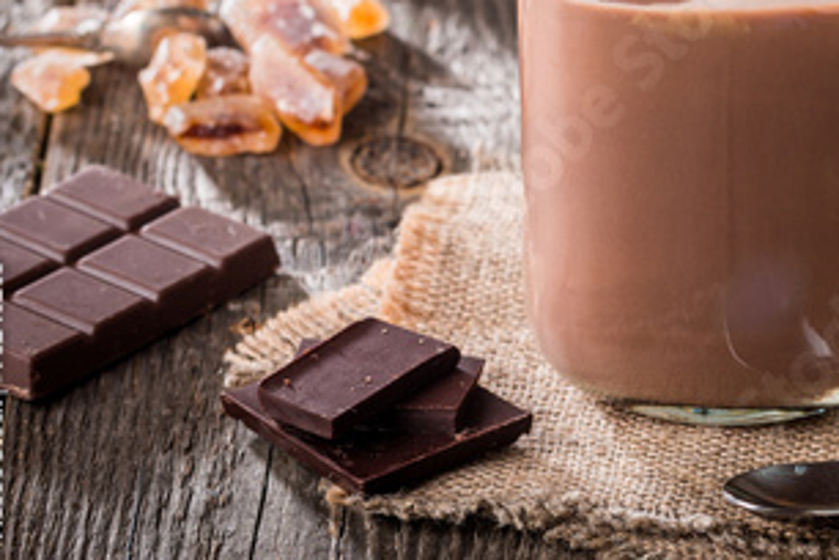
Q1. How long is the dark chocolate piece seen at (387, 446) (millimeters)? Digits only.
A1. 56

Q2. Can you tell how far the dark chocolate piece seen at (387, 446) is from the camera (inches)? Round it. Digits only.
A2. 19

